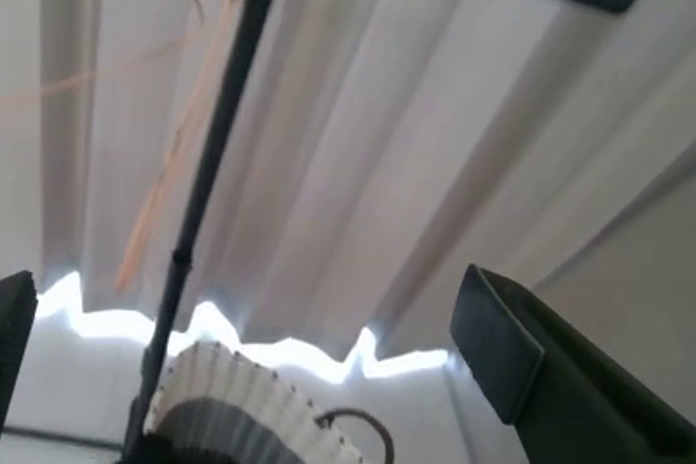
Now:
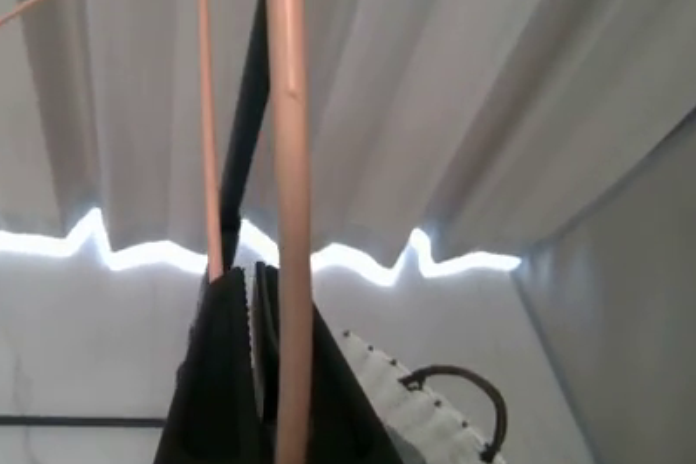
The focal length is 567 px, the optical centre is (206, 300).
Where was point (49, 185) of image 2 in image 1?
[36, 244]
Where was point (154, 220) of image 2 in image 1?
[127, 289]
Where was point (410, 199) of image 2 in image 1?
[364, 297]
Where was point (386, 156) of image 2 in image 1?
[339, 259]
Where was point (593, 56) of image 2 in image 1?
[516, 199]
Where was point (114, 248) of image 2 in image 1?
[86, 310]
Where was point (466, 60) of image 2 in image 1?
[409, 187]
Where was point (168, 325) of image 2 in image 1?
[125, 387]
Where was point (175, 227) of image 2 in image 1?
[145, 300]
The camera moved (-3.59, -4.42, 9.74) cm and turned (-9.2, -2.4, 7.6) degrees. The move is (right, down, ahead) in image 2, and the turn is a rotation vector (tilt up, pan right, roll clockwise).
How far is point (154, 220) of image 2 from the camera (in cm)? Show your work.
Match in image 1: (127, 289)
Lens distortion: small
Without the rotation = (127, 289) rotated by (9.2, 2.4, -7.6) degrees = (143, 207)
Parallax in y = 207 - 220 = -13 px
Pixels from centre = 207 - 300 = -93 px
Depth = (focal length * move down - pixels from centre * move ahead) / parallax = (567 * (-4.42) - (-93) * 9.74) / (-13) = (-2506.14 - (-905.82)) / (-13) = -1600.32 / (-13) = 123.1 cm
